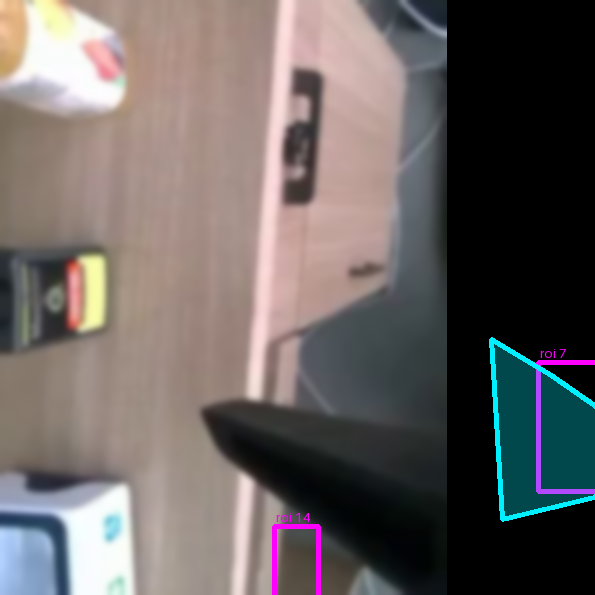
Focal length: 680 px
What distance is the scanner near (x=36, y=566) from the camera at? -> 47.8 centimetres
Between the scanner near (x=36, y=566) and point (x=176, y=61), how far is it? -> 35.9 centimetres
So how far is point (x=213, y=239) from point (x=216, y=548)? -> 21.3 centimetres
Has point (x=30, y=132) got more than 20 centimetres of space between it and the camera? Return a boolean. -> True
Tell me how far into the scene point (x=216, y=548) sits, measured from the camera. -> 48.6 centimetres
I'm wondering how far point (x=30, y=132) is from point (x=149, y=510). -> 30.1 centimetres
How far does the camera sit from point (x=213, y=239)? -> 46.9 centimetres
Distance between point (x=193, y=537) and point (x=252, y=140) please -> 27.9 centimetres
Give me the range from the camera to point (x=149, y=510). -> 50.7 centimetres
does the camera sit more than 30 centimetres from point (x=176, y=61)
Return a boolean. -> True
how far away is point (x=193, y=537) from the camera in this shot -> 49.3 centimetres
